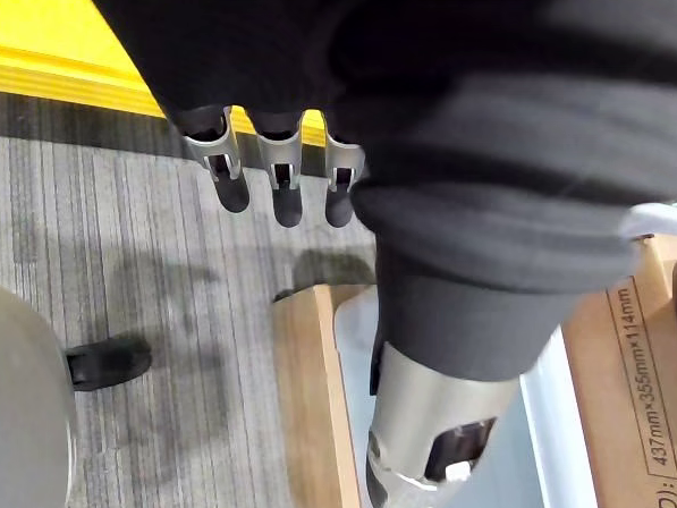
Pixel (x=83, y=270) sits 51 cm from the camera.
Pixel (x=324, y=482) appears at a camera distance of 58 cm.
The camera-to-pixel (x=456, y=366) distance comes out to 7 cm.
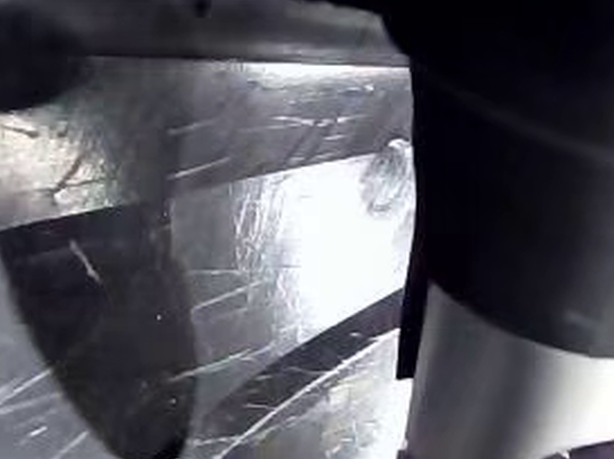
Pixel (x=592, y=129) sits 6 cm from the camera.
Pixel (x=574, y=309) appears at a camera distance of 8 cm.
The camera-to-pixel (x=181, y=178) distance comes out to 13 cm.
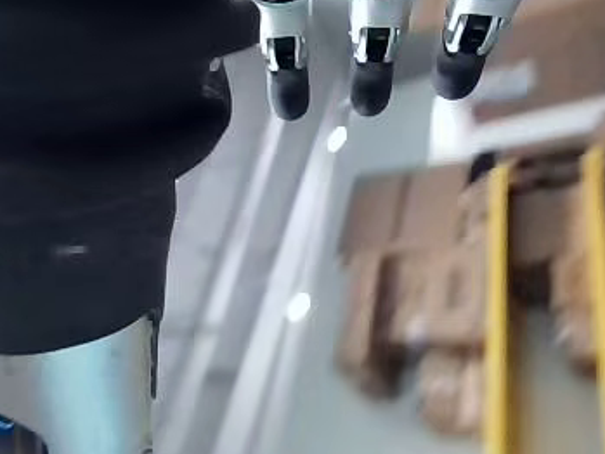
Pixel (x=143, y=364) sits 10 cm from the camera.
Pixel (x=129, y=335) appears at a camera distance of 9 cm.
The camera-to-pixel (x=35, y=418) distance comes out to 9 cm.
